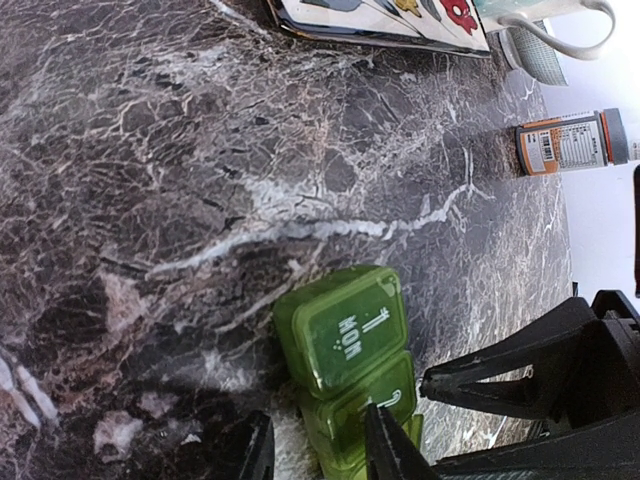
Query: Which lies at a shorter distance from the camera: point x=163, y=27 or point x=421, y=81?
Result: point x=163, y=27
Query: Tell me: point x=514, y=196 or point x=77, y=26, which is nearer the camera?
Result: point x=77, y=26
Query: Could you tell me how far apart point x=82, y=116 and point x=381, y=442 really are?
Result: 10.9 cm
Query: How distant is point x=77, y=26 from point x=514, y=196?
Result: 30.8 cm
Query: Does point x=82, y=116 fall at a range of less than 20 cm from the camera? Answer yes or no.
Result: yes
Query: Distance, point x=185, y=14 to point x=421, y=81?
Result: 13.1 cm
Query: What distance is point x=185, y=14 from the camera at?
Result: 8.6 cm
